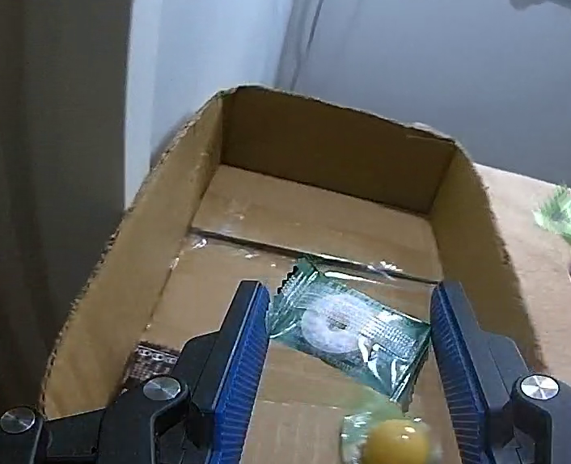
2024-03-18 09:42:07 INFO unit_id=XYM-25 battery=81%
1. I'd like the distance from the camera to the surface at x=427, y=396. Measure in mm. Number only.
219
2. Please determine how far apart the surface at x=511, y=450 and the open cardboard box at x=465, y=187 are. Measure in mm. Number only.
242
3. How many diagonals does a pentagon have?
Five diagonals
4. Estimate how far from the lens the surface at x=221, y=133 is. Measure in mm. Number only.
323
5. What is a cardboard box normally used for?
It is normally used for storing, packing or shipping things.
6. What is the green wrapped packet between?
The two gripper fingers
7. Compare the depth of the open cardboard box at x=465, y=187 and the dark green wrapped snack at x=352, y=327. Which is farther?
open cardboard box
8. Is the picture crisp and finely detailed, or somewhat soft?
It is somewhat soft, with fine details blurred.
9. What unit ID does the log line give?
XYM-25
